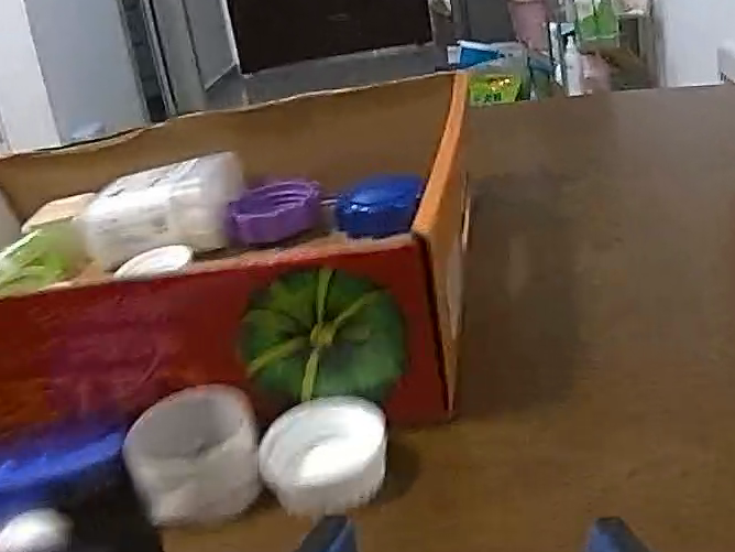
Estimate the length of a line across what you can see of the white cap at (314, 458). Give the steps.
Physical size ≈ 4.2 cm
Opposite edges: (258, 466), (387, 448)
Size in pixels = √((387 - 258)² + (466 - 448)²) = 130 px
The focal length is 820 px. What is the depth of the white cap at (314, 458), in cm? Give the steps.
Depth = focal length · physical size / size in pixels = 820 · 4.2 / 130 = 26.5 cm
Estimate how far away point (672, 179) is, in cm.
45.7
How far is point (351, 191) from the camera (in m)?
0.445
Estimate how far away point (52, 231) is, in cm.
44.6
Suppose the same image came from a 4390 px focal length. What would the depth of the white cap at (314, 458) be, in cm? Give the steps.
Depth = focal length · physical size / size in pixels = 4390 · 4.2 / 130 = 141.8 cm
